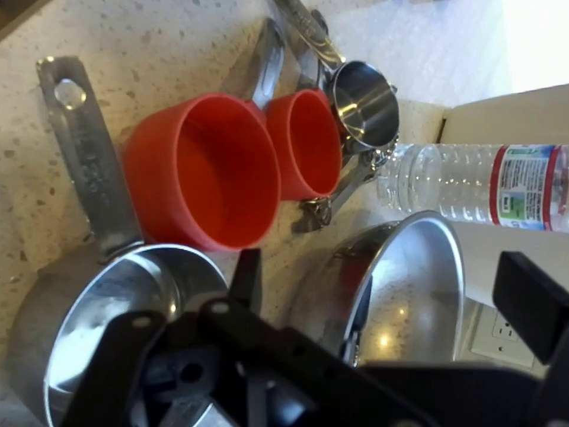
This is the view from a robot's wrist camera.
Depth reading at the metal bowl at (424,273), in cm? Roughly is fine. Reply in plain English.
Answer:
The camera is 36 cm from the metal bowl at (424,273).
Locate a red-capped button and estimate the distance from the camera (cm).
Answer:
I don't see a red-capped button.
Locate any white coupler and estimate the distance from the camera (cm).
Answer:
No white coupler in view, so I can't say.
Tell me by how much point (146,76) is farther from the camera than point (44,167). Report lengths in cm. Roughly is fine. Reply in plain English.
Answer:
I'd say 3 cm.
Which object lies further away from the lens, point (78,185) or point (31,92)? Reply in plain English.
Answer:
Point (31,92).
